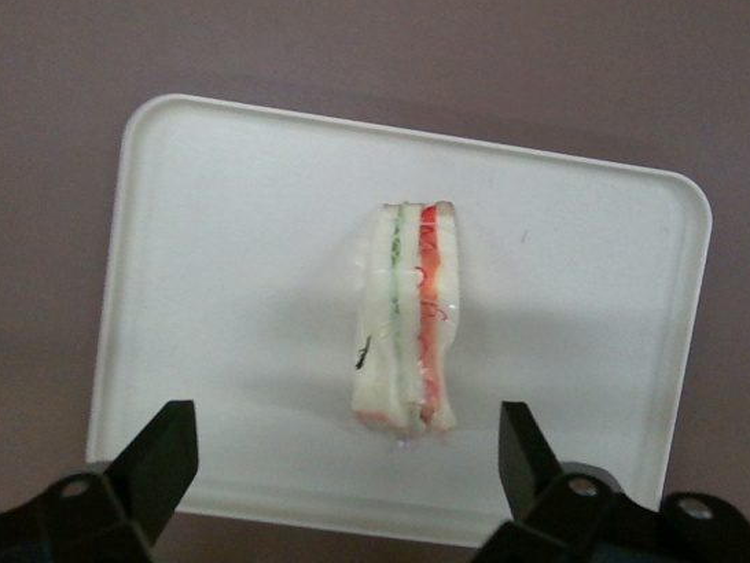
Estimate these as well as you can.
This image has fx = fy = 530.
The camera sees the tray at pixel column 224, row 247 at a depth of 344 millimetres.
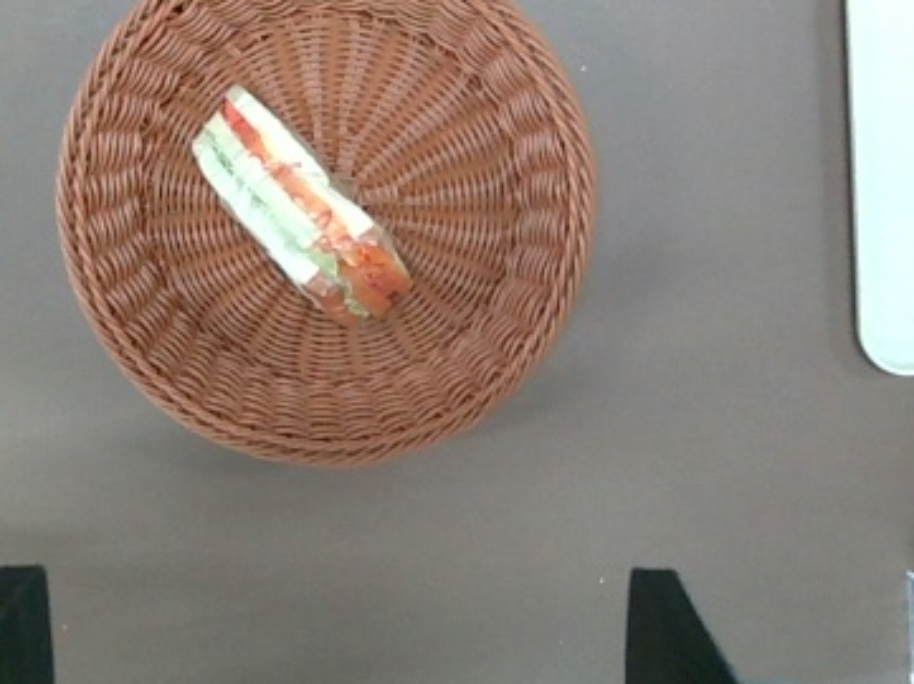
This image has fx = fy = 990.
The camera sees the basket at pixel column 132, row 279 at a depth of 562 millimetres.
